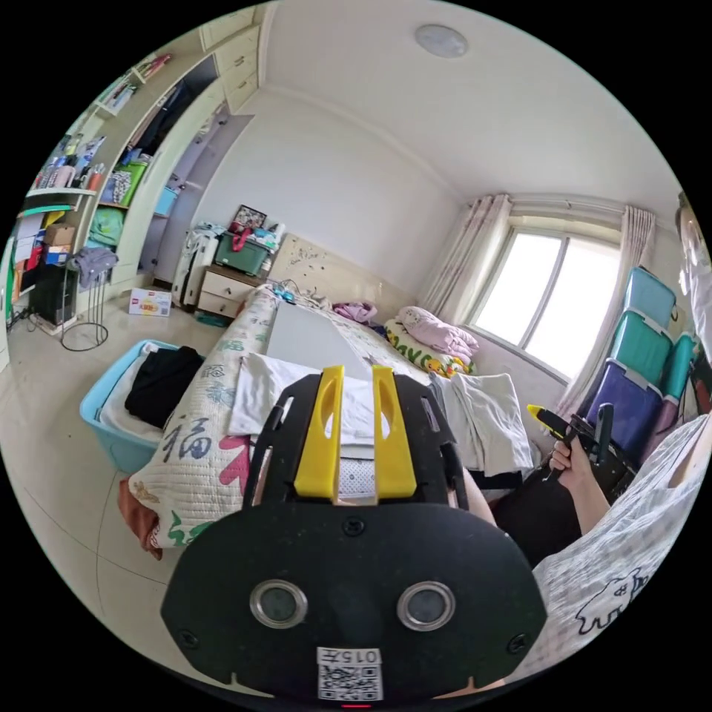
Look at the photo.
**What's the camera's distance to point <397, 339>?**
2.12m

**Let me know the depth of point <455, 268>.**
2.39m

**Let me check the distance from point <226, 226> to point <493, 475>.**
2.96m

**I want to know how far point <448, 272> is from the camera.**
2.49m

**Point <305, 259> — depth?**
2.24m

